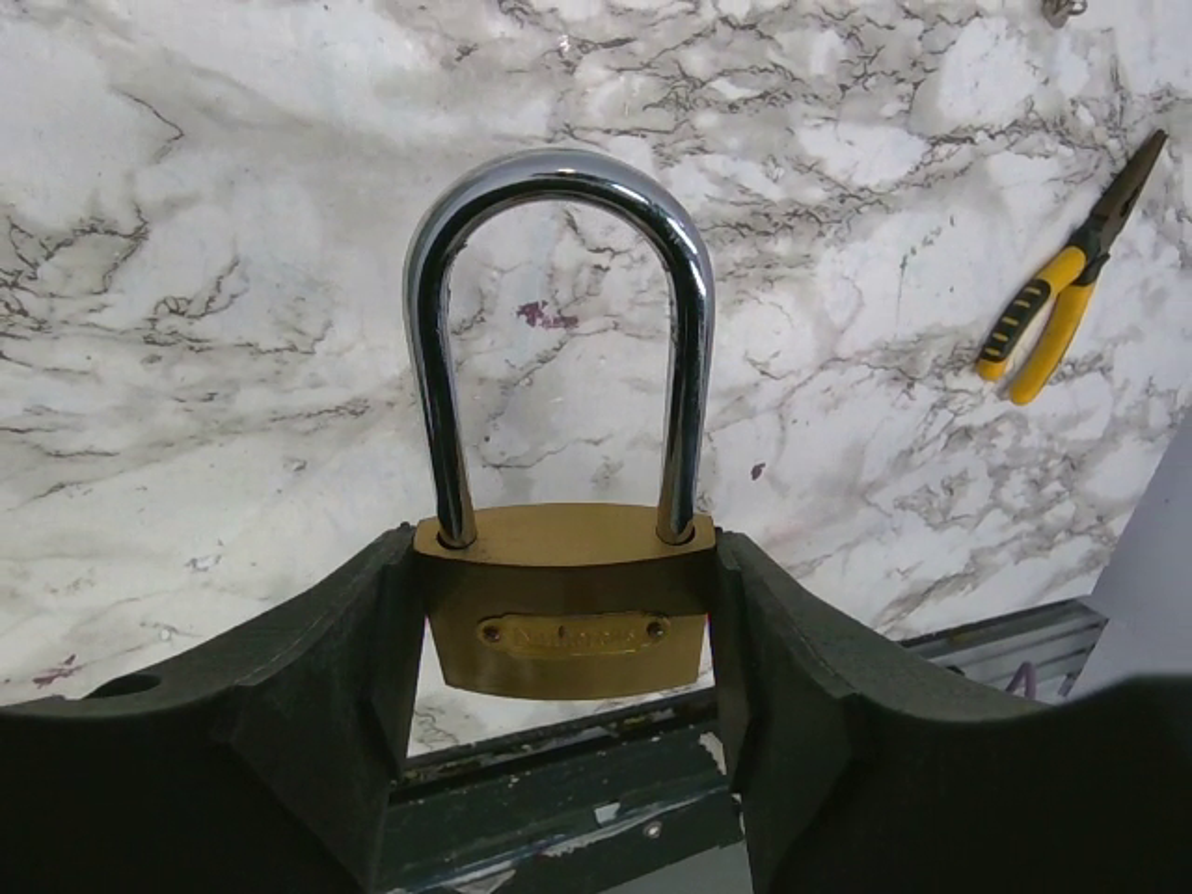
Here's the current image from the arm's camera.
Prompt: From this photo, how wide is the brass padlock seen at (555, 600)? Tell me briefly.
Response: Around 1.8 in, I'd say.

Prompt: Tell me the distance from the camera to the brass padlock seen at (555, 600). Tell me briefly.
Response: Somewhere near 5.5 in.

